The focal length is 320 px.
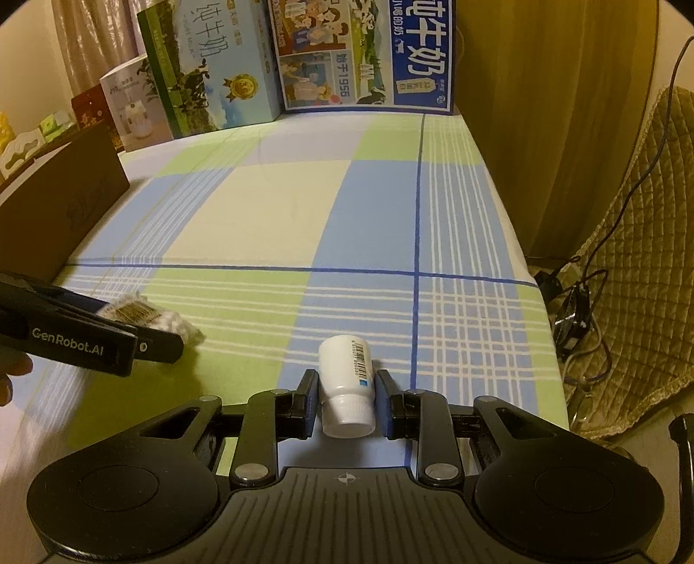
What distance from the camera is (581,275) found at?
563 mm

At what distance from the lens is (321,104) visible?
17.90 inches

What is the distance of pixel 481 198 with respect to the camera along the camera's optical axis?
275mm

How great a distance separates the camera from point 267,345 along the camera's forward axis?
193mm

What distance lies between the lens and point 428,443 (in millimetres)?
68

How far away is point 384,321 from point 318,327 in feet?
0.13

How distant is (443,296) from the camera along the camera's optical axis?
20.6 cm

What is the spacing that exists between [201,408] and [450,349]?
0.464ft

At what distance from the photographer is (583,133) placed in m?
0.47

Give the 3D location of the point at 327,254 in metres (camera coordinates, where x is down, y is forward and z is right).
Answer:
(-0.033, 0.241, -0.014)

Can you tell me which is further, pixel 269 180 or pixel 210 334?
pixel 269 180

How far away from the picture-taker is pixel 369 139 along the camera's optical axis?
37.2 cm

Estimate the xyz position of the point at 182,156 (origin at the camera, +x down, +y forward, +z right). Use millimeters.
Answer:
(-217, 415, -249)

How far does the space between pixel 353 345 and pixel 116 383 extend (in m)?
0.17

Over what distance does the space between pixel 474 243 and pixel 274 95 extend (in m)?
0.41

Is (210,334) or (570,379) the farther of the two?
(570,379)

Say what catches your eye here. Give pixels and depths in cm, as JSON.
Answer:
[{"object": "white bottle", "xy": [347, 386], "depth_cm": 12.6}, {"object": "swab bag", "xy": [161, 315], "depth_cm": 18.6}]

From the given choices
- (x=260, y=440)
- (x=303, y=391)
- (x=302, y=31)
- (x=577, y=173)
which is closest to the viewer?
(x=260, y=440)
